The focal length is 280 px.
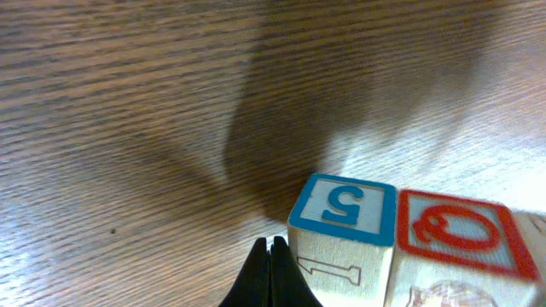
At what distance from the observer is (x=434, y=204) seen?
0.279 feet

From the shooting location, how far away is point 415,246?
2.86 inches

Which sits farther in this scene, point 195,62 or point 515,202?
point 515,202

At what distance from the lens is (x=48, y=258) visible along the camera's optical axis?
76 millimetres

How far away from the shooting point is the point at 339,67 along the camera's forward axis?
0.301ft

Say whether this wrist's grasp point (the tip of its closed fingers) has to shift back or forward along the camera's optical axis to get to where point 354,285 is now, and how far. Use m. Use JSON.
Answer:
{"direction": "back", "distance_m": 0.017}

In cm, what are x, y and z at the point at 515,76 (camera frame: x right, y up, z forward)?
(12.2, 3.9, 13.8)

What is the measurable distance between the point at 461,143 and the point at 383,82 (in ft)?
0.23

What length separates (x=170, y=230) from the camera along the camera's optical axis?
0.289 ft

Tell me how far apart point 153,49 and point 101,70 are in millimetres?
13

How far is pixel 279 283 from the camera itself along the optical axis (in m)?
0.07

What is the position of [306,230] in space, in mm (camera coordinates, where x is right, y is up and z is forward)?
(9, -22, 78)

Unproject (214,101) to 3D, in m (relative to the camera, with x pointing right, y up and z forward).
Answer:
(-0.017, 0.015, 0.079)

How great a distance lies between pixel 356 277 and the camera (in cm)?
7.7

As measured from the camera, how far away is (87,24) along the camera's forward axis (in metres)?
0.06

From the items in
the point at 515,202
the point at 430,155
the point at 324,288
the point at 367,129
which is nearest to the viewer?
the point at 324,288

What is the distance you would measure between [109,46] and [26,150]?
31 millimetres

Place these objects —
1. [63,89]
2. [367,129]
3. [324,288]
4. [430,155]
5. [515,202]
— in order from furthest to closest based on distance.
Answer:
1. [515,202]
2. [430,155]
3. [367,129]
4. [324,288]
5. [63,89]

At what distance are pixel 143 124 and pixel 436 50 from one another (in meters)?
0.11

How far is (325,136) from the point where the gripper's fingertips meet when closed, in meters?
0.04

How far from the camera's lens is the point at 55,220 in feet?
0.24

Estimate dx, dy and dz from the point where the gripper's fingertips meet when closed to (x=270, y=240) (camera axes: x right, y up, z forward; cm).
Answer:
(0.0, 0.0, 1.4)

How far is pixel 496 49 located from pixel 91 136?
0.530 ft

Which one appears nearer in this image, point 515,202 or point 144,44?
point 144,44

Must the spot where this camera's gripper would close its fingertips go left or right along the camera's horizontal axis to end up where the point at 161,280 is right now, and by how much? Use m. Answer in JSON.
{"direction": "left", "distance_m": 0.037}

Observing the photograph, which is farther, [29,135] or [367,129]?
[367,129]
